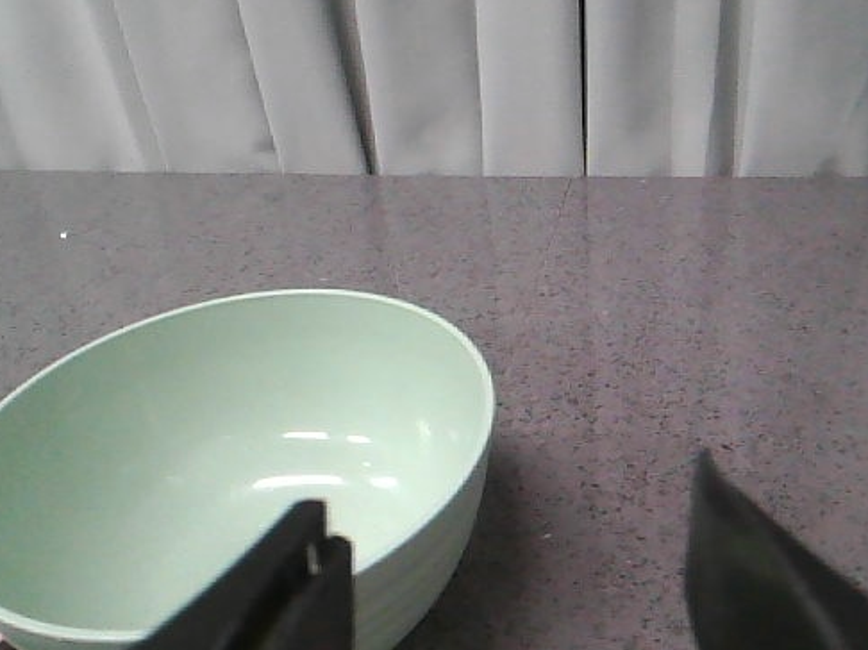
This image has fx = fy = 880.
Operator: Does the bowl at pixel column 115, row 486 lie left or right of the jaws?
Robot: Should be left.
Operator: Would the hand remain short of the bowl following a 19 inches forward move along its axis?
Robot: no
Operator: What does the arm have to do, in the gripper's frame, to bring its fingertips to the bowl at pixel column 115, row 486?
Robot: Go 6.7 inches to the left, 5.3 inches down and 9.3 inches forward.
